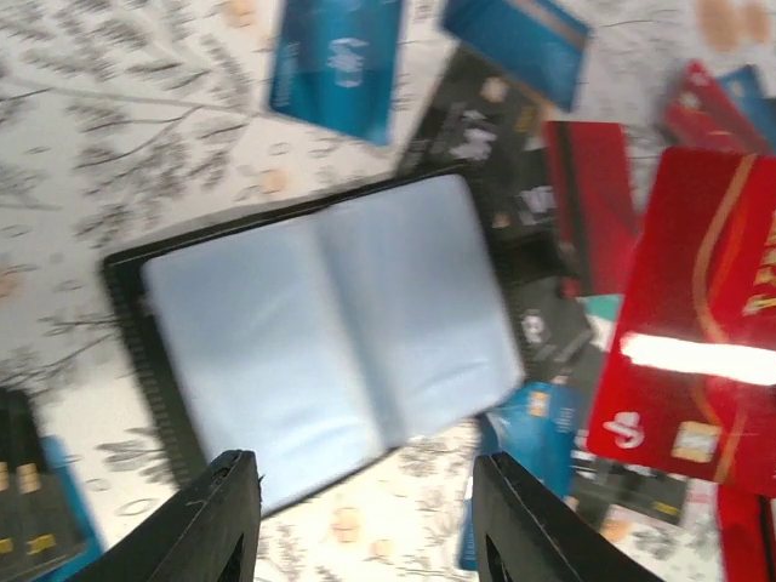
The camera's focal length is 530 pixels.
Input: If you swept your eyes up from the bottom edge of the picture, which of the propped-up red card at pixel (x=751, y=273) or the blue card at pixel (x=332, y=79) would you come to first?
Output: The propped-up red card.
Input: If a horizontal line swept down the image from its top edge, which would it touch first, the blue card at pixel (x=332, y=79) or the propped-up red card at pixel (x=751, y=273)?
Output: The blue card.
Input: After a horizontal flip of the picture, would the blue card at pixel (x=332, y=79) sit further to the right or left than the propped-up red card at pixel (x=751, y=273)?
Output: Right.
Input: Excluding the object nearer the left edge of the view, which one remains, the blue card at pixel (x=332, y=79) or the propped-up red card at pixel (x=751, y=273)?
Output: The propped-up red card.
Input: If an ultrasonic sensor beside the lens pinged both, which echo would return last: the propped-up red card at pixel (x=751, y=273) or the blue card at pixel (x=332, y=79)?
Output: The blue card.
